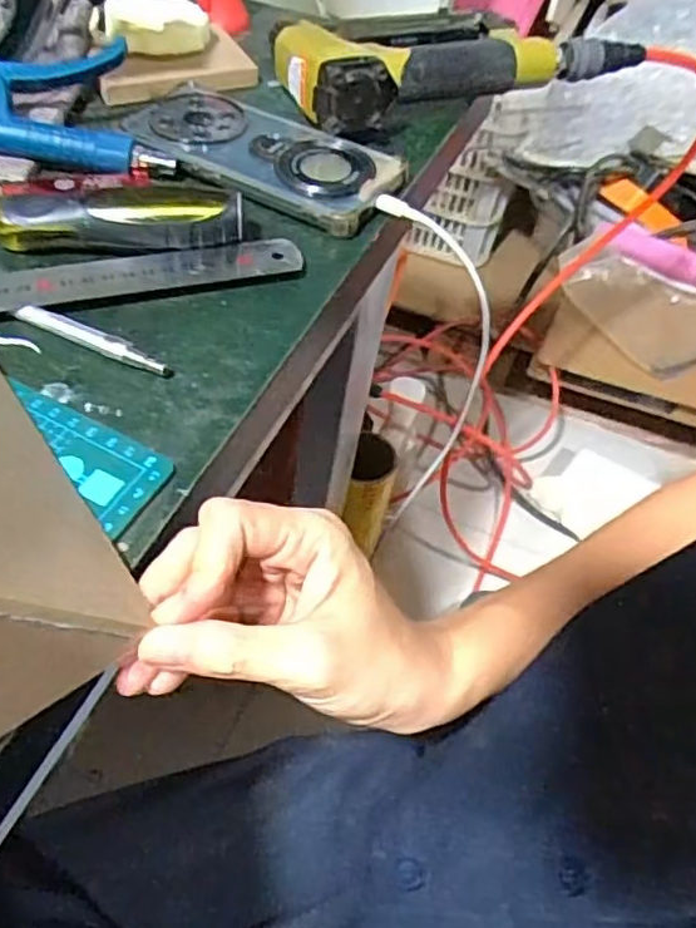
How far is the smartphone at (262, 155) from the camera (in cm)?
45.1
